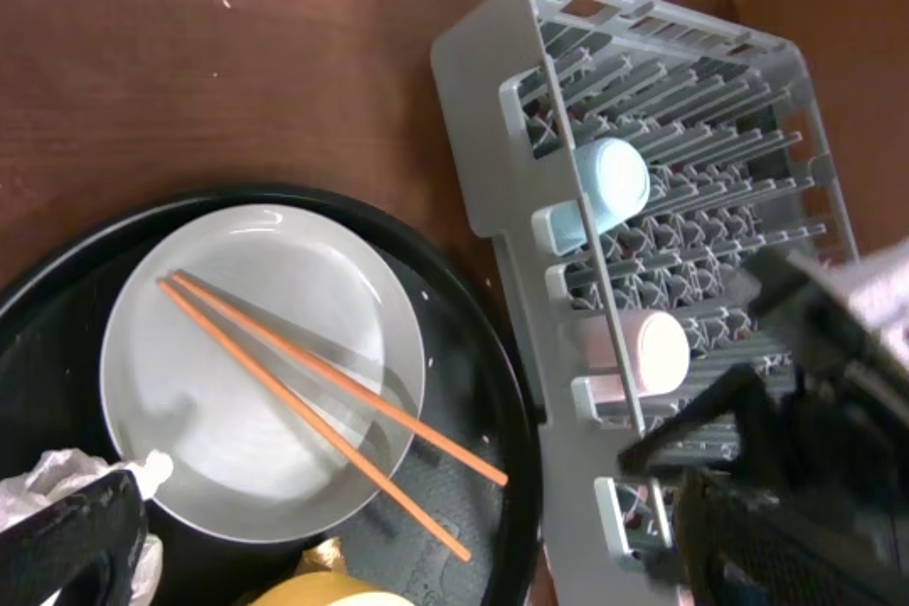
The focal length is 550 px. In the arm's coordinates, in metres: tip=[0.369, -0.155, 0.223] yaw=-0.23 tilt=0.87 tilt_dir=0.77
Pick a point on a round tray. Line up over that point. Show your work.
Round tray: pixel (5, 406)
Where the gripper would land: (171, 454)
Offset right in the picture: about -0.075 m
Offset up in the picture: about 0.021 m
Picture right, in the arm's axes = (cos(yaw), sin(yaw)) = (cos(-0.23), sin(-0.23)) = (0.974, -0.228)
Picture up, in the arm's axes = (-sin(yaw), cos(yaw)) = (0.228, 0.974)
Move = offset right * picture right + offset up * picture up = -0.075 * (0.974, -0.228) + 0.021 * (0.228, 0.974) = (-0.068, 0.038) m
Target = tip + move = (0.369, -0.155) + (-0.068, 0.038) = (0.301, -0.117) m
Length of the move = sqrt((-0.068)^2 + 0.038^2) = 0.078 m
Lined up before the move (within 0.02 m)? 0.078 >= 0.02, so no
